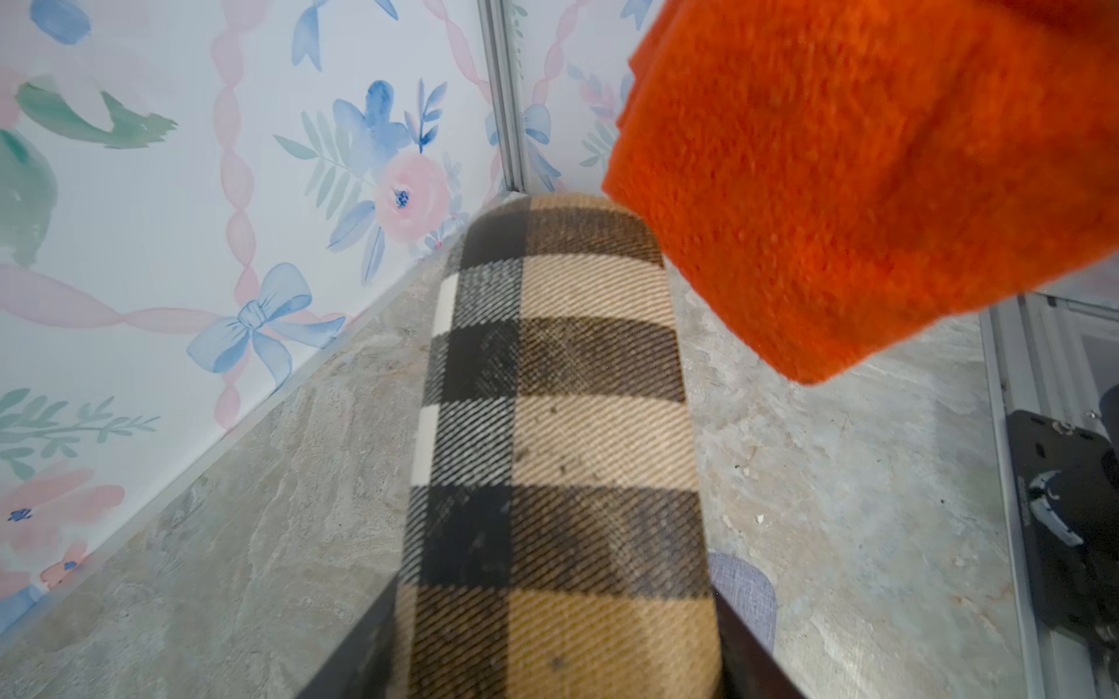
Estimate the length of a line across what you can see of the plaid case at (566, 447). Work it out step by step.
Real size ≈ 5.6 cm
Edge pixels: (417, 446), (693, 448)
Size in pixels = √((693 - 417)² + (448 - 446)²) = 276 px
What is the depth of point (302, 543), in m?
0.370
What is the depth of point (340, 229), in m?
0.522
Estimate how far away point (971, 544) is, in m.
0.337
